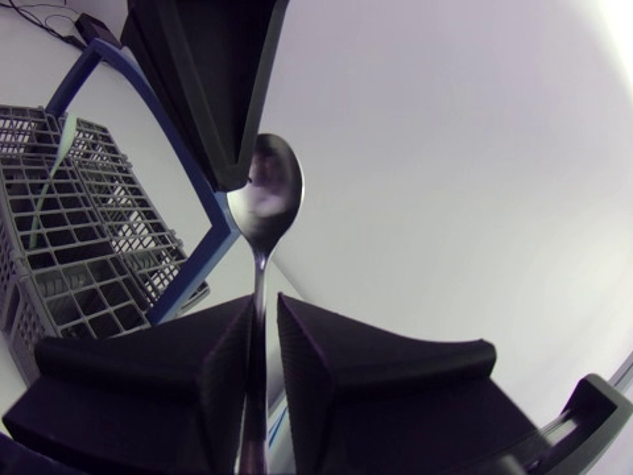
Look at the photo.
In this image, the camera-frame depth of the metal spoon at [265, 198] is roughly 4.4 inches.
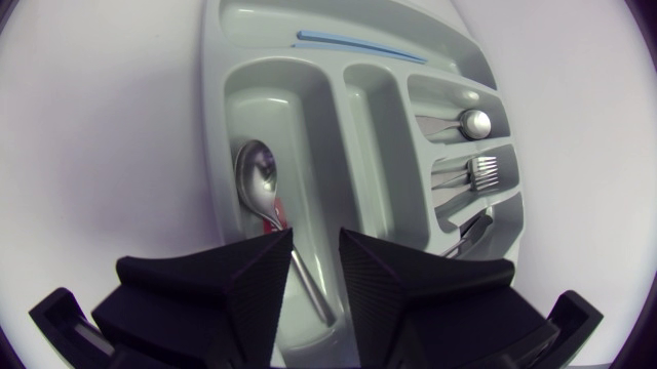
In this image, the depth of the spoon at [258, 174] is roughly 4.6 inches.
